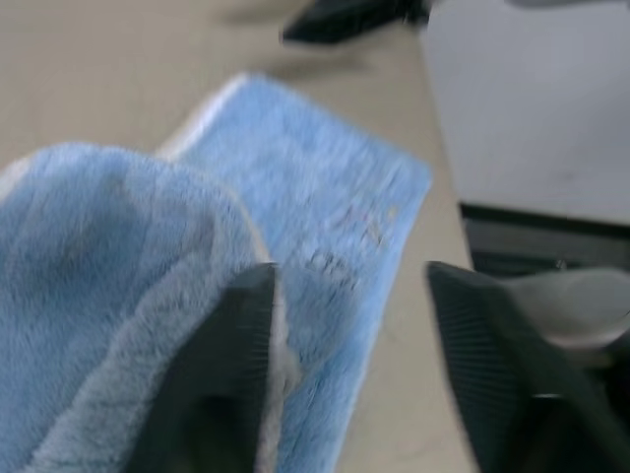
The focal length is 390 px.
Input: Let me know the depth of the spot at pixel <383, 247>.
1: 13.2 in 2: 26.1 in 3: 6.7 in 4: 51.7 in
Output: 3
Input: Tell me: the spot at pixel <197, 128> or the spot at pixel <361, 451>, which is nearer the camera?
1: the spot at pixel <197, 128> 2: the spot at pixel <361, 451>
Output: 2
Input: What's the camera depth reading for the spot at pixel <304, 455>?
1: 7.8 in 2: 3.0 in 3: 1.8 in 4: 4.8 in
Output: 4
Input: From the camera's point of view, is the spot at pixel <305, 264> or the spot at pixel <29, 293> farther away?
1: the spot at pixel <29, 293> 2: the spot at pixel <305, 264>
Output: 2
